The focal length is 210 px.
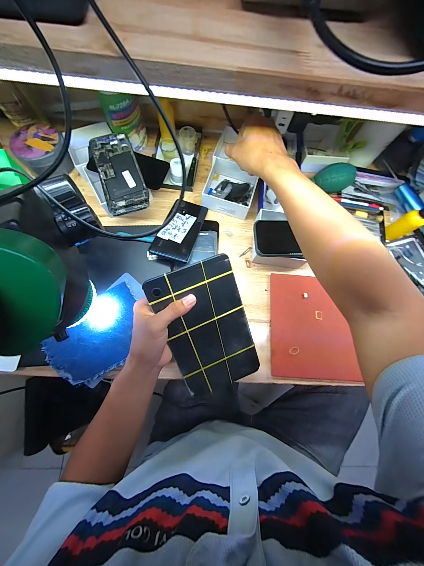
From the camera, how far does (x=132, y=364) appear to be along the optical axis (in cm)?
26.9

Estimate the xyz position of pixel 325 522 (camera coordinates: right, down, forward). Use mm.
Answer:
(94, 199, 173)

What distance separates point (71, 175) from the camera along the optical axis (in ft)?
1.535

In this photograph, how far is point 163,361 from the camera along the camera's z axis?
0.961 feet

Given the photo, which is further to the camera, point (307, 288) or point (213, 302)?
point (307, 288)

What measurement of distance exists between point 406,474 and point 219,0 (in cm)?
43.3

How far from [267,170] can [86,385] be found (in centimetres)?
44.3

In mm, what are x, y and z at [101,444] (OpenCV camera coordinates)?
(-143, 209, 270)

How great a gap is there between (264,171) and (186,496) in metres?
0.413

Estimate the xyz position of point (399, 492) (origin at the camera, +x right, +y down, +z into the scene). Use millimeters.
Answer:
(163, 182, 181)

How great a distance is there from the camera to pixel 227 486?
24.1cm

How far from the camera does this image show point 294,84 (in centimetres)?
16.7

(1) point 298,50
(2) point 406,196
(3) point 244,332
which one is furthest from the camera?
(2) point 406,196

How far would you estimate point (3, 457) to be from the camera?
578 mm

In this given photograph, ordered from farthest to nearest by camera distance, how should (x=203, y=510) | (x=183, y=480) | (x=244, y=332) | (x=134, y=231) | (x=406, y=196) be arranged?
(x=406, y=196)
(x=134, y=231)
(x=244, y=332)
(x=183, y=480)
(x=203, y=510)

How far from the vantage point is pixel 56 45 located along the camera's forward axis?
0.495 feet

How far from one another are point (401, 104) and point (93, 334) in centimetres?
47.0

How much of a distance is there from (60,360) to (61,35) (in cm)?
38.9

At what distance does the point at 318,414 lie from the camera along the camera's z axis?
523 mm

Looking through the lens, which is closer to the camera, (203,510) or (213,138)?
(203,510)

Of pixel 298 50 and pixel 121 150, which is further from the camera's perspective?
pixel 121 150

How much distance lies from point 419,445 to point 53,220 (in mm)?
358

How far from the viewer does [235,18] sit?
0.174 m
